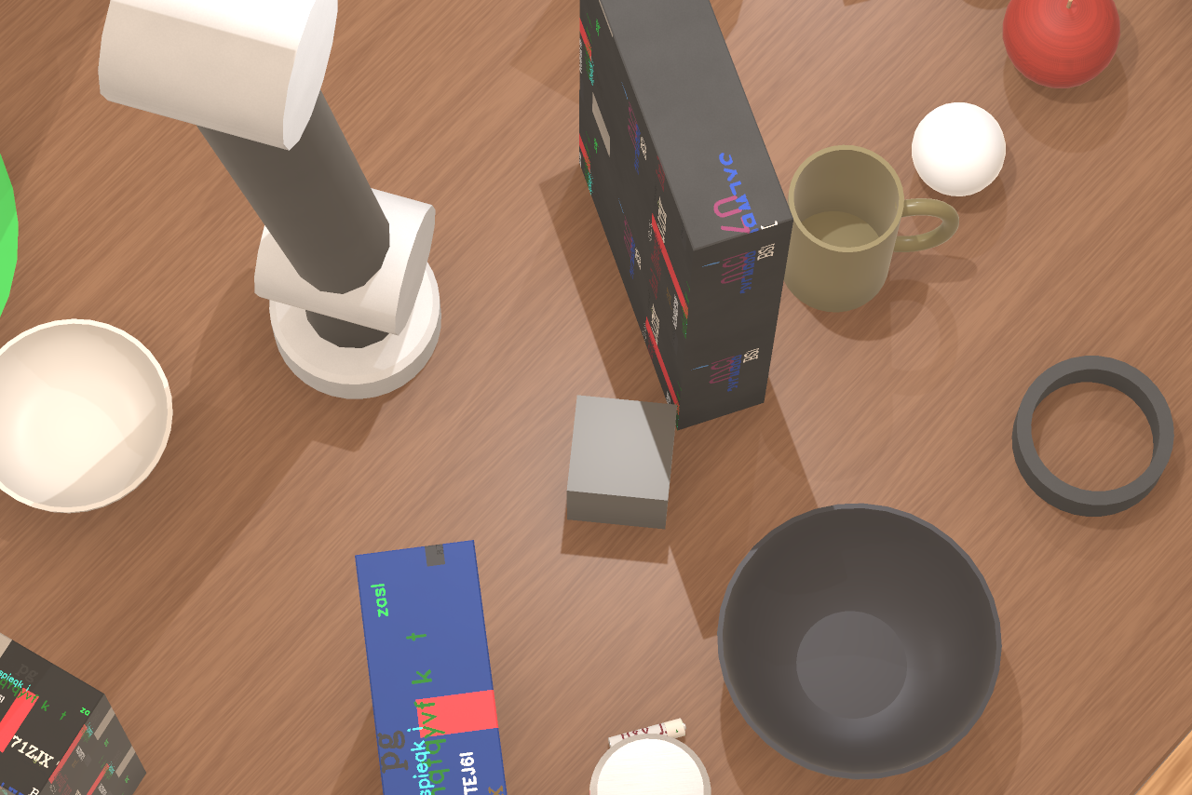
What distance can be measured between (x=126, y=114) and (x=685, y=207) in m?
0.484

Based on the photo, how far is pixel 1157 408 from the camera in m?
2.075

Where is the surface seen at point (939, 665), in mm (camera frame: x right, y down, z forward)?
(199, 156, 2037)

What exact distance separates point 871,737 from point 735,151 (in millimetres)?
391

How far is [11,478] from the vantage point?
81.24 inches

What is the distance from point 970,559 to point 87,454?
20.70 inches

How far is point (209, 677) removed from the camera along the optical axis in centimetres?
204.4

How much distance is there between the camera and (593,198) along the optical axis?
2.134 meters

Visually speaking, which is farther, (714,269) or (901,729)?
(901,729)

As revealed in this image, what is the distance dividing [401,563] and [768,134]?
1.608ft

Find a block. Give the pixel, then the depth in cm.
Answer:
[620,462], 202.6 cm

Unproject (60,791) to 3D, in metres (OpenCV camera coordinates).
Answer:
(-0.285, 0.210, 1.864)

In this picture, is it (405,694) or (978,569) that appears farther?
(978,569)

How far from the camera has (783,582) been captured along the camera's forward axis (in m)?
2.042

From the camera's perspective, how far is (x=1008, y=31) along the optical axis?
2.132 m

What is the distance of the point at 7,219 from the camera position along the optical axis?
6.931 ft

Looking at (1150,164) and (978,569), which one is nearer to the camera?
(978,569)

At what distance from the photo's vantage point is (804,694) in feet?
6.686
